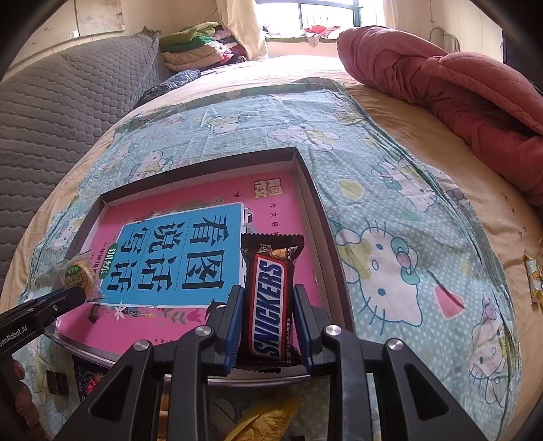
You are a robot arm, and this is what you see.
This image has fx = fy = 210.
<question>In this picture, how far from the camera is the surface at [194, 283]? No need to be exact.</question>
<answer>About 6in</answer>
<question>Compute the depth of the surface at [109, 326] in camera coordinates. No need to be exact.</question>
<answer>About 6in</answer>
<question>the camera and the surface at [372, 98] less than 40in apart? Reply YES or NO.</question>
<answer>YES</answer>
